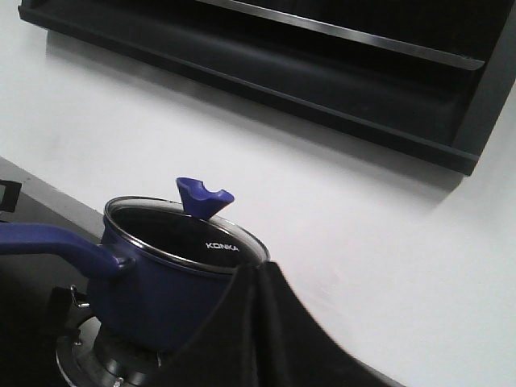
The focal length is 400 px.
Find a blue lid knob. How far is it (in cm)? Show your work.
Location: (201, 203)
Edge pixels: (194, 217), (205, 188)
Span in pixels = √((205 - 194)² + (217 - 188)²) = 31 px
Physical span ≈ 3.1 cm
Distance from the camera = focal length × physical span / span in pixels = 400 × 3.1 / 31 = 40.0 cm
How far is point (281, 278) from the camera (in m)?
0.10
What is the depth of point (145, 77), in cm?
74.2
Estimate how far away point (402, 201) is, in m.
0.56
